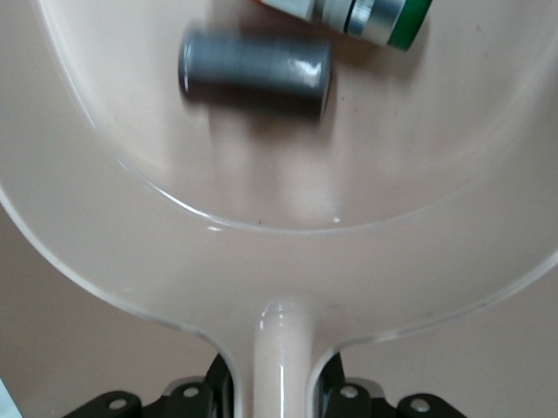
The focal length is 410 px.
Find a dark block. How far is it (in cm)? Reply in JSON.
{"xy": [255, 67], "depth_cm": 16.2}
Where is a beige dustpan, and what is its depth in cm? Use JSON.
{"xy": [312, 251], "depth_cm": 17.8}
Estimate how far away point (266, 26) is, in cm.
16.7
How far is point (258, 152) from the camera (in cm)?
18.7
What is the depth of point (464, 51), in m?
0.166
